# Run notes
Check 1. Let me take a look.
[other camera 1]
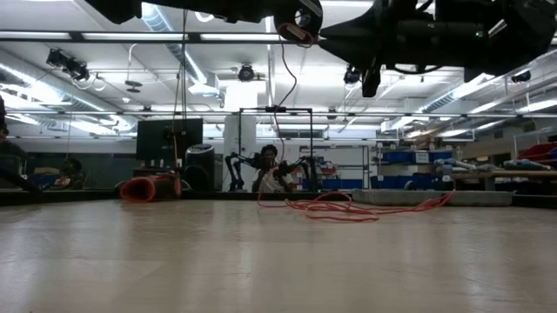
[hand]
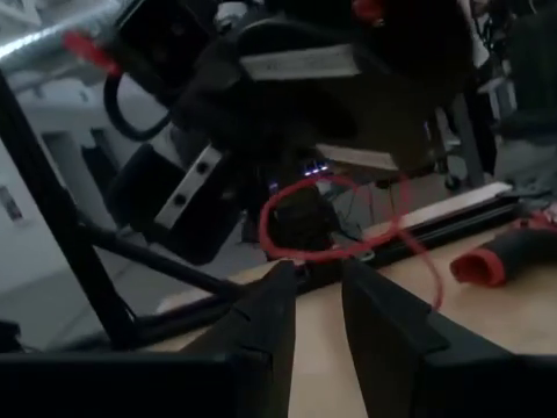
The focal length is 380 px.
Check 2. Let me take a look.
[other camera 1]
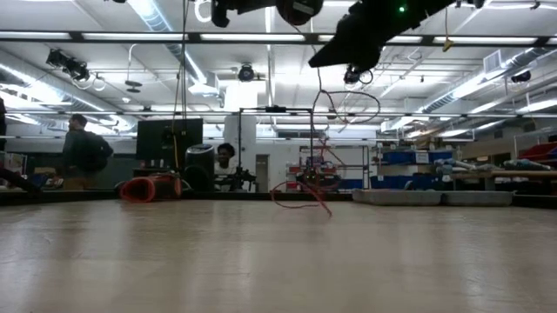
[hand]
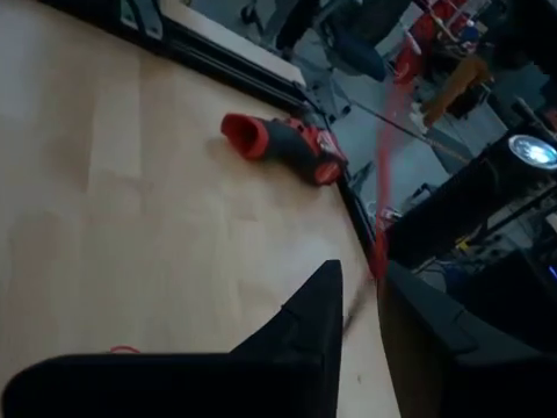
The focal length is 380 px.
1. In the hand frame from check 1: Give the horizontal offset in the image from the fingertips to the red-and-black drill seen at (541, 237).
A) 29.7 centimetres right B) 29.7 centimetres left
A)
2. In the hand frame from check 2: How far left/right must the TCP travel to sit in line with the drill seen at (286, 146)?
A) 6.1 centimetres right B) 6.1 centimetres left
B)
